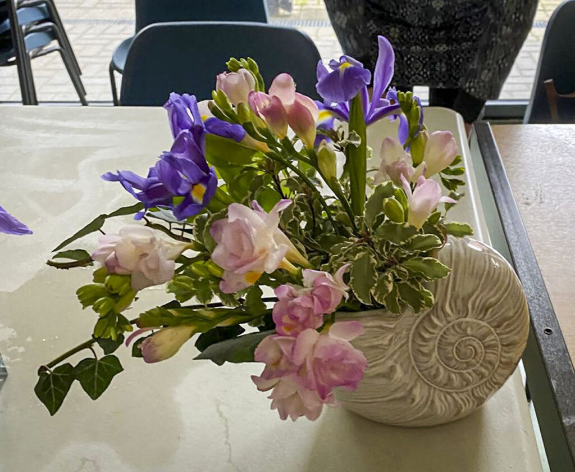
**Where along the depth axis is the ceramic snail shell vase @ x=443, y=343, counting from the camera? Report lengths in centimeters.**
about 84.8 centimeters

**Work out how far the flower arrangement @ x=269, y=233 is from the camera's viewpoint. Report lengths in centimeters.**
about 71.8 centimeters

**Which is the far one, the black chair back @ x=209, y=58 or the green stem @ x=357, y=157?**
the black chair back

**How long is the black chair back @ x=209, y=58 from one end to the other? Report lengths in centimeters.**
about 36.2 centimeters

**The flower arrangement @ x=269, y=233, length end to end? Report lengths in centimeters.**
about 37.1 centimeters

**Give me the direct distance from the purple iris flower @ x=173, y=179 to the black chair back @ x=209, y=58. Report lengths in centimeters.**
about 121.8 centimeters

